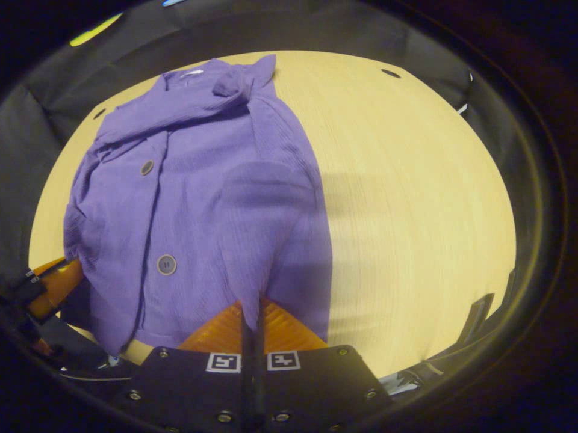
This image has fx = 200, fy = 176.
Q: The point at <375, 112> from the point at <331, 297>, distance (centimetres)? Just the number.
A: 27.5
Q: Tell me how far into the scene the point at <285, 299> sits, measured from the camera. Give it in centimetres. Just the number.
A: 13.3
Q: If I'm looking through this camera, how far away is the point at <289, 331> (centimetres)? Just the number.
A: 9.4
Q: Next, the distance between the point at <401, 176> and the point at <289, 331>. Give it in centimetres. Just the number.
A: 19.5
